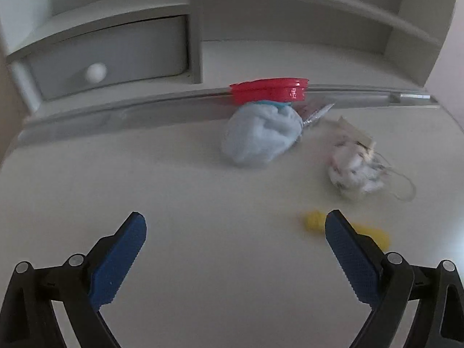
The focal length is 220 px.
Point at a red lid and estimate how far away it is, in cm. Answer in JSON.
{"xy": [270, 90], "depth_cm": 19.5}
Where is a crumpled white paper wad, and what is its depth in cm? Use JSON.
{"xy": [354, 169], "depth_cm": 17.2}
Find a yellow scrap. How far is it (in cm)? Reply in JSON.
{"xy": [316, 220], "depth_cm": 15.4}
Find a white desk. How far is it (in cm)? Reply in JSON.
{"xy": [196, 206], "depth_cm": 16.8}
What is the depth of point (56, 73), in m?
0.215
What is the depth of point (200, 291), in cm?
12.7
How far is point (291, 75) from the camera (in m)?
0.300
